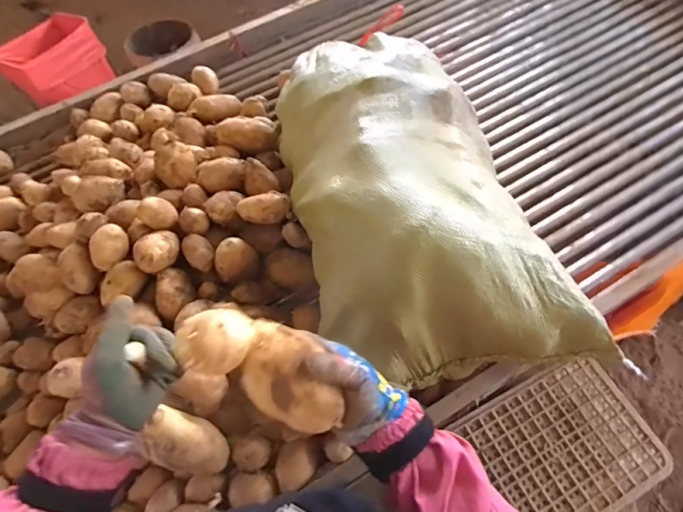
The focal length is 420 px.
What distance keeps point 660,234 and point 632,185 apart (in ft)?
0.40

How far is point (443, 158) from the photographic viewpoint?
23.88 inches

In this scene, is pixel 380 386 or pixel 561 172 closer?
pixel 380 386

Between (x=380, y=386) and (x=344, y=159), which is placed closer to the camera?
(x=380, y=386)

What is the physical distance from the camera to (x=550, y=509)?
1.05 metres

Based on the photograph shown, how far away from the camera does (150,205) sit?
69.2 cm

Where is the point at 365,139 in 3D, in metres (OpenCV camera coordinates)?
(0.036, -0.171, 0.620)

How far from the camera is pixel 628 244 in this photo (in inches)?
29.73

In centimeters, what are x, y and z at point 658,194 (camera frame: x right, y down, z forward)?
(62.8, -12.1, 80.1)

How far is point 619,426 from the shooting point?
1154mm

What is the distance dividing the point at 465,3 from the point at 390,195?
890 mm

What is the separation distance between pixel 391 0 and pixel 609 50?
1.902ft

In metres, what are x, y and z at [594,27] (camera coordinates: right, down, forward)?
(0.653, -0.589, 1.049)

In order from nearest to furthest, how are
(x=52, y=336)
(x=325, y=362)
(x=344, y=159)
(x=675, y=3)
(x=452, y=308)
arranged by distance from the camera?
1. (x=325, y=362)
2. (x=452, y=308)
3. (x=344, y=159)
4. (x=52, y=336)
5. (x=675, y=3)

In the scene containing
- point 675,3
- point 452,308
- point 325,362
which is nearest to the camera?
point 325,362

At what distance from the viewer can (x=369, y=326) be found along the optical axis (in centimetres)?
54.3

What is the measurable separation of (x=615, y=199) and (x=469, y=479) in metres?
0.68

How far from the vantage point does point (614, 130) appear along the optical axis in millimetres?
890

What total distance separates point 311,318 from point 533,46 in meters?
0.90

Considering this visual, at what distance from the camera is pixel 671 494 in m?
1.32

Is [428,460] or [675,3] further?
[675,3]

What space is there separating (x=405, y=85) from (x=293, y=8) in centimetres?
59.1

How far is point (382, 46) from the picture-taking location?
79.0cm
